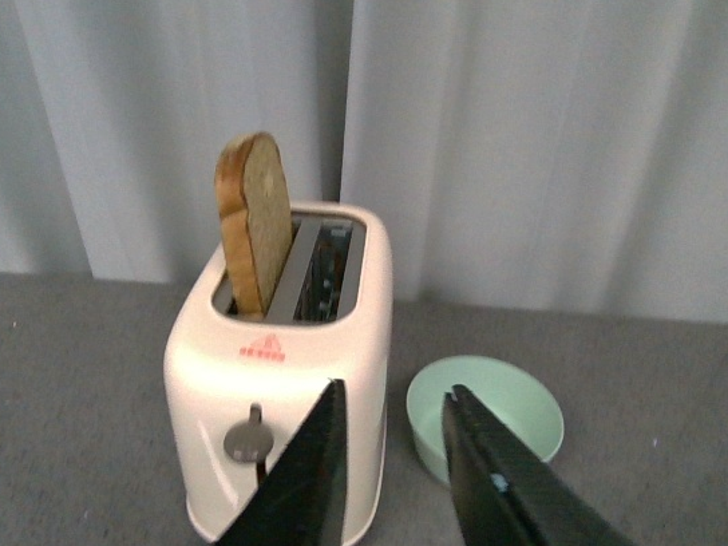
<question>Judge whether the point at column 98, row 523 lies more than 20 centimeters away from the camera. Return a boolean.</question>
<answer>true</answer>
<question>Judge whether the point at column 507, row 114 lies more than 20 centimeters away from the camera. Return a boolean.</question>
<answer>true</answer>
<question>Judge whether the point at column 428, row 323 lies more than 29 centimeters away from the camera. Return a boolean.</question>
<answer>true</answer>
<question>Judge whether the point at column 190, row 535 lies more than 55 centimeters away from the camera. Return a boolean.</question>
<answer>false</answer>
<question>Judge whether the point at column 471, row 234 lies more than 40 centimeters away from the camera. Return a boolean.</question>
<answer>true</answer>
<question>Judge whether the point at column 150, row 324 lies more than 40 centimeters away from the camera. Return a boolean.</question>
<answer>true</answer>
